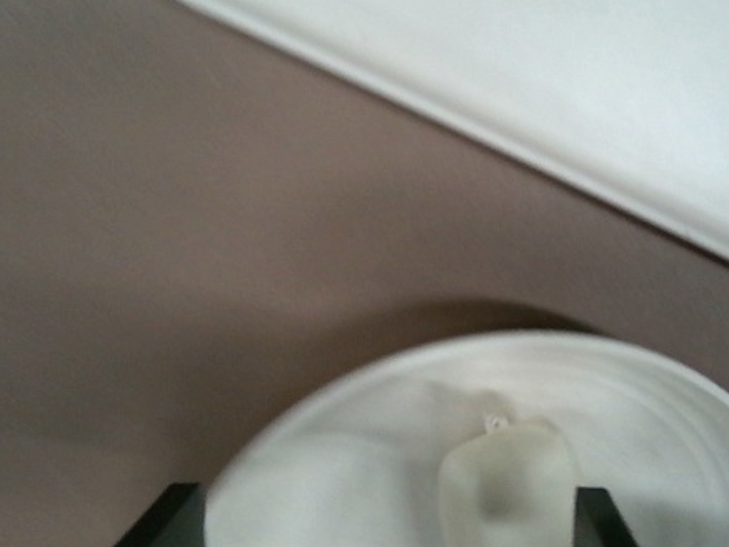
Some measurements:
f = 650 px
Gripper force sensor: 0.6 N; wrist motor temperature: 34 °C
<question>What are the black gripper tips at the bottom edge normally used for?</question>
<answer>Grasping and holding objects</answer>
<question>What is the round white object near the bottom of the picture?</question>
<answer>A white plate or dish</answer>
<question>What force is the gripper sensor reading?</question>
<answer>The gripper force sensor reads 0.6 N.</answer>
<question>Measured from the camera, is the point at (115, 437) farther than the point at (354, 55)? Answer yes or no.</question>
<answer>Yes</answer>
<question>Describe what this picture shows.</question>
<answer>A blurry close-up shows a round white dish holding a pale object on a brown surface, with a white straight-edged object at the top right and dark gripper tips at the bottom.</answer>
